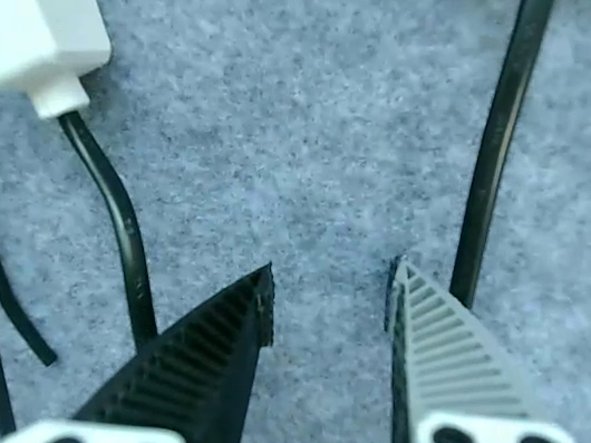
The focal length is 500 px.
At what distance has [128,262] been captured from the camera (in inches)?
4.20

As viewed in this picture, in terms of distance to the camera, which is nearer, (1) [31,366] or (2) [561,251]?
(2) [561,251]

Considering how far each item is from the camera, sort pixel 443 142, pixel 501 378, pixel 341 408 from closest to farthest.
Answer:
pixel 501 378
pixel 443 142
pixel 341 408

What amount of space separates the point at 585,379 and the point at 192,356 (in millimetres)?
95

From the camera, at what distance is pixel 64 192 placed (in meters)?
0.129

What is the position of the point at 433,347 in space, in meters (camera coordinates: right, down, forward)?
(0.026, 0.024, 0.095)

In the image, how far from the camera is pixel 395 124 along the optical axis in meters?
0.108

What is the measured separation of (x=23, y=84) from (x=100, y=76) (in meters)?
0.022

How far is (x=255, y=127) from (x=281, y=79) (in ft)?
0.040

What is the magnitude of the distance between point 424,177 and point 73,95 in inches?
2.99

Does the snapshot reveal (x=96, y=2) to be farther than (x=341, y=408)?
No

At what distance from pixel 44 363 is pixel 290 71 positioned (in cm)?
10.6

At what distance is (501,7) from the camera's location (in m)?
0.097

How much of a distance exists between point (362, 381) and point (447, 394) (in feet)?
0.163

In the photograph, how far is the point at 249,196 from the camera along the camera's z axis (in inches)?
4.72

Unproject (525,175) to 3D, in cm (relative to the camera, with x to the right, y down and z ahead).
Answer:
(4.9, -1.0, 10.7)

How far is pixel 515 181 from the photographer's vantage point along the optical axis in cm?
10.8

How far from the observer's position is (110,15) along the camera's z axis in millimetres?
111

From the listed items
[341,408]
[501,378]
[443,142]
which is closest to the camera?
[501,378]

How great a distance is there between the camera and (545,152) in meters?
0.105

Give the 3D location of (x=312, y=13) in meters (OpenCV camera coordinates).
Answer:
(0.004, -0.043, 0.104)

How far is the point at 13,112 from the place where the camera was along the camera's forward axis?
0.405ft

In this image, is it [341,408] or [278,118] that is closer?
[278,118]
